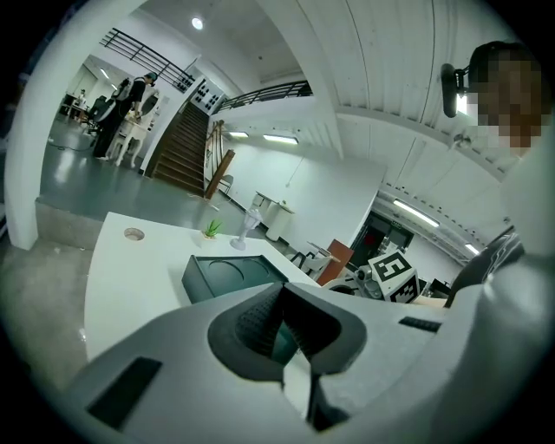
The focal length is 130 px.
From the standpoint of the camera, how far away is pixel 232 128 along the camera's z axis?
14.477 feet

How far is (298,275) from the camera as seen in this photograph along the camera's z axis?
0.63 m

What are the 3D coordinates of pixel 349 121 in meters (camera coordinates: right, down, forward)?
(1.197, -1.649, 1.744)

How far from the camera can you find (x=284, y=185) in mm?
3290

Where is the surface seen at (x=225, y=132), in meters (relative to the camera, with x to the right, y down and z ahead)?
(-2.129, -3.443, 4.389)

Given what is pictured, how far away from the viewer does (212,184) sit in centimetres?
276.3

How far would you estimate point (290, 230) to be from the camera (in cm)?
295.9

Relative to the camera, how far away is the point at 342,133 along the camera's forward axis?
2037 mm

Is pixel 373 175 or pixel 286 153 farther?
pixel 286 153

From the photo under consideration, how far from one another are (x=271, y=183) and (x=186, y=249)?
3344mm

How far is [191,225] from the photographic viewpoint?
1548 millimetres

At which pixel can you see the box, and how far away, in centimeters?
(227, 277), 25.7 centimeters

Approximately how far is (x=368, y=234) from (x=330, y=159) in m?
3.19

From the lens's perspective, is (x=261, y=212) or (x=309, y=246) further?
(x=261, y=212)

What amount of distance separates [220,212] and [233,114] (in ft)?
10.67

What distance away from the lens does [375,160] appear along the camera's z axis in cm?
224.6

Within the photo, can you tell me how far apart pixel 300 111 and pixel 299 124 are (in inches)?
24.16

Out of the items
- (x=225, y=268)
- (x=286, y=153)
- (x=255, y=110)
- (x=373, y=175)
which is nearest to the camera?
(x=225, y=268)
